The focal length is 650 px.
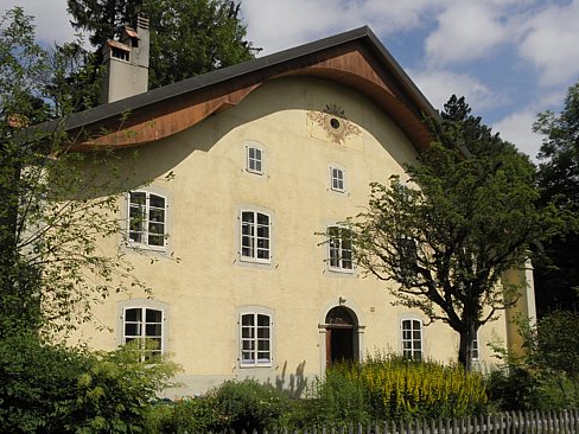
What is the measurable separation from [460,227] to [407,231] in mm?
1200

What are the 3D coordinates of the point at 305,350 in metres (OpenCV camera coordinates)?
(0.42, 3.52, 17.32)

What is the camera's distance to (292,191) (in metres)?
18.0

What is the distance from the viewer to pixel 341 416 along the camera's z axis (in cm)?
1125

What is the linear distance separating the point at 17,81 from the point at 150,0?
24512 millimetres

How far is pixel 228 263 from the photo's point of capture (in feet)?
52.8

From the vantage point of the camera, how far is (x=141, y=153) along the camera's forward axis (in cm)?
1491

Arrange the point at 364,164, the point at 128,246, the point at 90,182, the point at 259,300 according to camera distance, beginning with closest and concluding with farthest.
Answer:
the point at 90,182, the point at 128,246, the point at 259,300, the point at 364,164

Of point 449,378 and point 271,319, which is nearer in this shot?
point 449,378

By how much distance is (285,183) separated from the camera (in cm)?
1785

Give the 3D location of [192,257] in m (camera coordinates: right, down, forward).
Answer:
(-2.29, 0.97, 15.41)

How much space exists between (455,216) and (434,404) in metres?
3.50

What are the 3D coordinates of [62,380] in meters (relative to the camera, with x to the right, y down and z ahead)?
(-3.12, 2.24, 8.90)

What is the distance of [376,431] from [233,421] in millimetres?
3777

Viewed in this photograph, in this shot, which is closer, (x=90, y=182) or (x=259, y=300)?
(x=90, y=182)

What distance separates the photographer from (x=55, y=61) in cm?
1021

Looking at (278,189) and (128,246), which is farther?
(278,189)

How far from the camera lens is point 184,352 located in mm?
14863

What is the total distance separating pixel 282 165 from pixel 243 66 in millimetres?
3015

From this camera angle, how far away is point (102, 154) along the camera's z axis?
13.9 metres

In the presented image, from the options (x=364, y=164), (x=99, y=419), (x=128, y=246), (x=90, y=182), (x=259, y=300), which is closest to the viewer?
(x=99, y=419)

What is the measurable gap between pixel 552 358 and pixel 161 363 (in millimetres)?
7025

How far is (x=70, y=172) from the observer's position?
1044 cm
